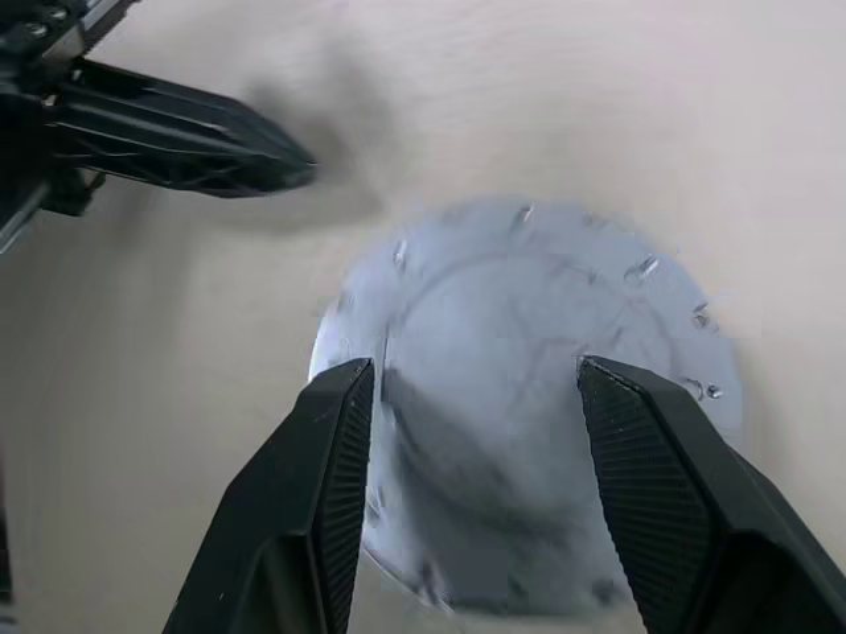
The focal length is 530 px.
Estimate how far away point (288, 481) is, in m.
0.065
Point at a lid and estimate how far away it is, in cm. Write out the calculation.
Position in the image: (529, 395)
Edge pixels: (389, 571), (634, 237)
Apparent span = sqrt((634 - 389)**2 + (571 - 237)**2) = 414 px
Actual span ~ 8.5 cm
Distance from the camera = focal length * actual span / apparent span = 530 * 8.5 / 414 = 10.9 cm
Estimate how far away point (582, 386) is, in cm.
9.9
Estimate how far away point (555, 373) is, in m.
0.102
